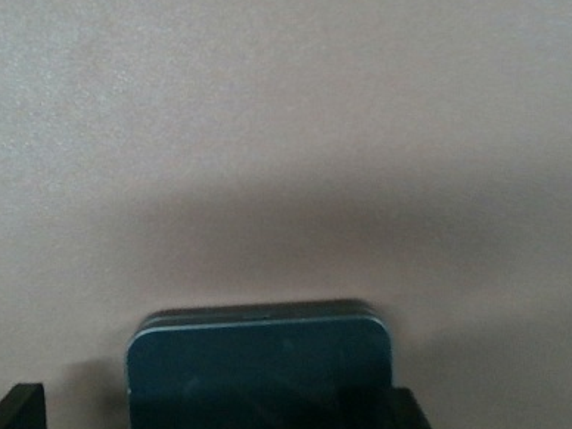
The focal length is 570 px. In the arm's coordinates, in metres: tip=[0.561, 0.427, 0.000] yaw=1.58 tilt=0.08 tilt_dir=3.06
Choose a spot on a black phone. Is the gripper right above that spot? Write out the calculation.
Black phone: pixel (260, 414)
Where the gripper would land: (218, 401)
Offset right in the image ~ 0.012 m
Offset up in the image ~ -0.001 m
Image right, in the arm's axes = (cos(yaw), sin(yaw)) = (cos(1.58), sin(1.58)) = (-0.009, 1.000)
Image up, in the arm's axes = (-sin(yaw), cos(yaw)) = (-1.000, -0.009)
Move = offset right * image right + offset up * image up = 0.012 * (-0.009, 1.000) + (-0.001) * (-1.000, -0.009) = (0.001, 0.012) m
Target = tip + move = (0.561, 0.427) + (0.001, 0.012) = (0.562, 0.439) m
Length of the move = sqrt(0.001**2 + 0.012**2) = 0.012 m
Lined up (within 0.02 m)? 0.012 < 0.02, so yes
